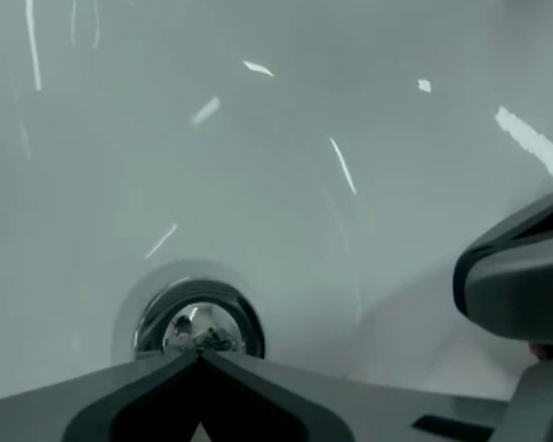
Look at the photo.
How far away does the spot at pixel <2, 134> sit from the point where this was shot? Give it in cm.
7.8 cm
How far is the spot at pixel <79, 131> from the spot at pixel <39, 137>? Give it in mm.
25 mm
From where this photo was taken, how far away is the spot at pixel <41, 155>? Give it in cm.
8.9 cm
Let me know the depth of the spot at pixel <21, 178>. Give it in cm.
8.2 cm
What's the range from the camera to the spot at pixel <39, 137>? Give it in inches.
3.5 in
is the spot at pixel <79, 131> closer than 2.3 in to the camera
No
